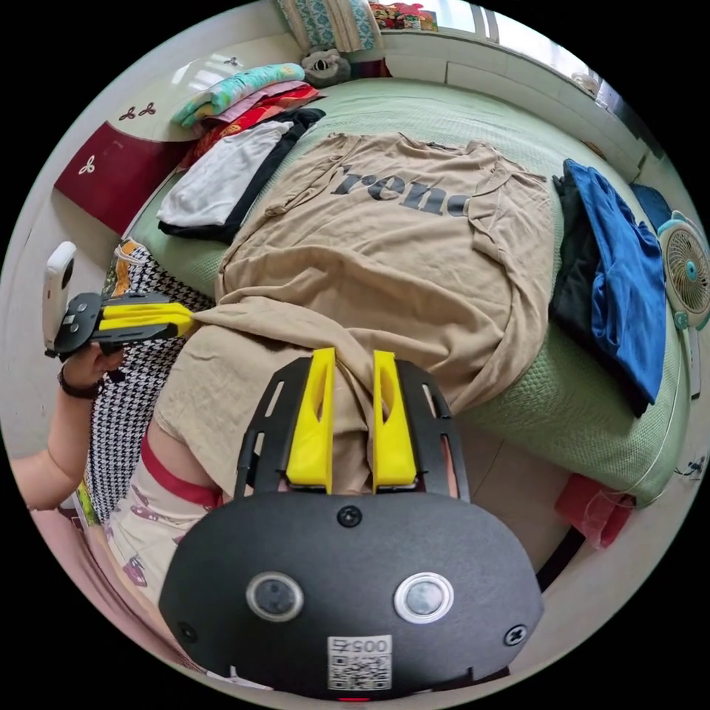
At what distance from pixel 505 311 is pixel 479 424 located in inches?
5.55

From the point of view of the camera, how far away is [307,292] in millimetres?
234

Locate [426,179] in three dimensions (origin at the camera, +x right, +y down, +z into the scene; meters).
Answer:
(0.109, -0.282, 0.243)

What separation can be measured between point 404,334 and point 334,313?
0.082 metres

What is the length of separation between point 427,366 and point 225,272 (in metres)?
0.339

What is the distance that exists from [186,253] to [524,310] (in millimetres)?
614

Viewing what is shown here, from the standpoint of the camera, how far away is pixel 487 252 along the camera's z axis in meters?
0.200

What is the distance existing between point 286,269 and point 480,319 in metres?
0.238

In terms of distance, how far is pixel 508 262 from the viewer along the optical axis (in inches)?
7.49

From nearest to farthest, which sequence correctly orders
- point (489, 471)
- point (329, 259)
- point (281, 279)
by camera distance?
point (329, 259)
point (281, 279)
point (489, 471)

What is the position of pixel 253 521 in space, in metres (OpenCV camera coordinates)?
(-0.028, 0.044, 0.041)

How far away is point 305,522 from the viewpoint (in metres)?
0.043

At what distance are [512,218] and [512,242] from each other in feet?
0.165

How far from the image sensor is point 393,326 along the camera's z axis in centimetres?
21.2

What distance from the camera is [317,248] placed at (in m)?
0.221

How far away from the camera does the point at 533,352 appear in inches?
6.81

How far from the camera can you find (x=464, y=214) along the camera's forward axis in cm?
22.1

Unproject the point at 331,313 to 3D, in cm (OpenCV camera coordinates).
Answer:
(-3.0, -5.1, 23.1)

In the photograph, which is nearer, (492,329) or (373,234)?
(492,329)

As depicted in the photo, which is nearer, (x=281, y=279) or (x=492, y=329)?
(x=492, y=329)

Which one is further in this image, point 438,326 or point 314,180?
point 314,180

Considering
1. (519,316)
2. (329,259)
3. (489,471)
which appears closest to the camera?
(519,316)

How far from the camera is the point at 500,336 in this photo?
180mm
